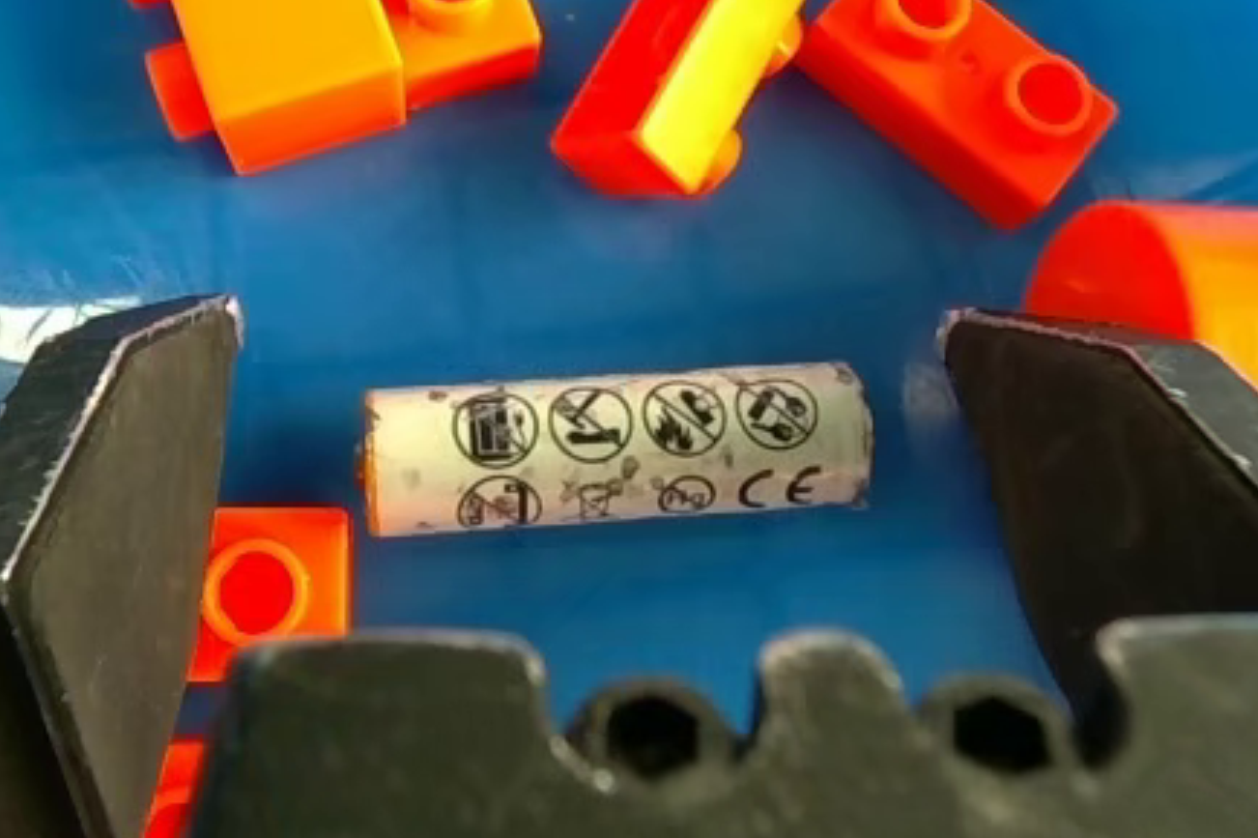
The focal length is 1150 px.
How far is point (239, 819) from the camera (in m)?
0.05
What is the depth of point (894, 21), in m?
0.12
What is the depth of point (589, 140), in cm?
11.7
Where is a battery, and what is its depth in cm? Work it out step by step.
Pixel: (749, 439)
Edges: (362, 465), (871, 431)
Span in the image = √((871 − 362)² + (465 − 431)²) = 510 px
Real span ≈ 4.9 cm
Depth = focal length × real span / span in the image = 1150 × 4.9 / 510 = 11.0 cm
